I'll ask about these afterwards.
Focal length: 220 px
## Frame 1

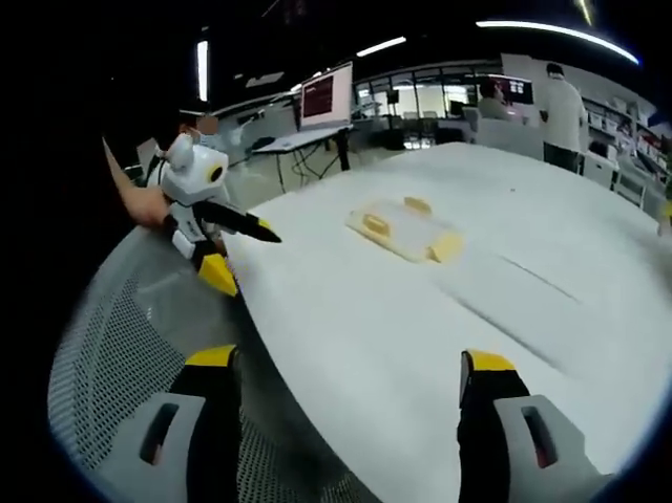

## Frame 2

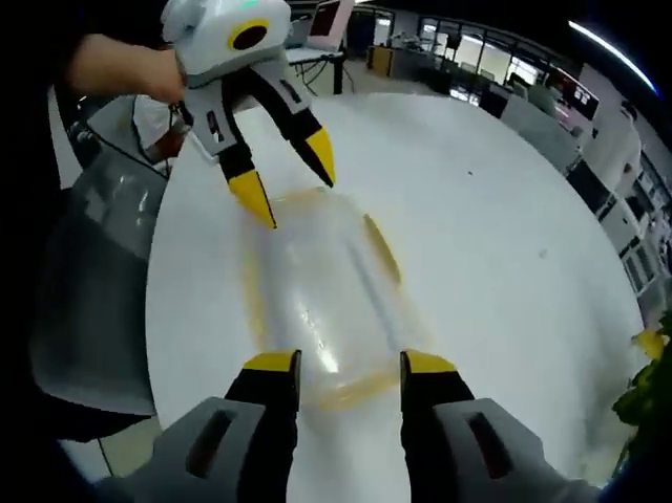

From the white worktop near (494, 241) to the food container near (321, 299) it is 267 millimetres.
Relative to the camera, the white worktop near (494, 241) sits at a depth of 284 millimetres.
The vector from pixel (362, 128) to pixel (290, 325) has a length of 437 millimetres.
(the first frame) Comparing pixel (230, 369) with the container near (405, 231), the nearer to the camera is pixel (230, 369).
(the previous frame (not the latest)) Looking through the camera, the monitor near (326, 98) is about 681 millimetres away.
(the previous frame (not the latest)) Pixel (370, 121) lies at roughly 4275 millimetres from the camera.
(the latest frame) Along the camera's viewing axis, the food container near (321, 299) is 230 millimetres out.
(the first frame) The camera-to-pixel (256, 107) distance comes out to 3860 millimetres.
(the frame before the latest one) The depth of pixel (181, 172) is 192 millimetres.
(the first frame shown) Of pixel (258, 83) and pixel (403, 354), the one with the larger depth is pixel (258, 83).
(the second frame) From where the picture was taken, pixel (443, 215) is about 304 millimetres away.
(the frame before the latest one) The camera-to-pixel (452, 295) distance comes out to 224 millimetres.
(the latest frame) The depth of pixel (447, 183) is 350 millimetres.
